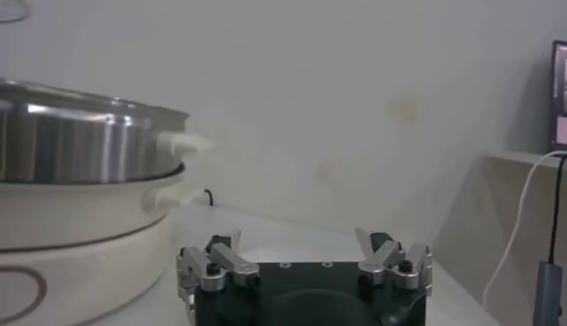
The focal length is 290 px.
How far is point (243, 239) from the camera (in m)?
0.559
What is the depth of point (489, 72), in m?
0.661
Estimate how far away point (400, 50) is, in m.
0.668
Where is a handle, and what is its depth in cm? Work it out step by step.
Pixel: (182, 143)
Endpoints: (184, 156), (186, 133)
Size in the image = sqrt((186 - 184)**2 + (156 - 133)**2) = 23 px
Actual size ~ 2.5 cm
Distance from the camera = focal length * actual size / size in the image = 290 * 2.5 / 23 = 31.5 cm
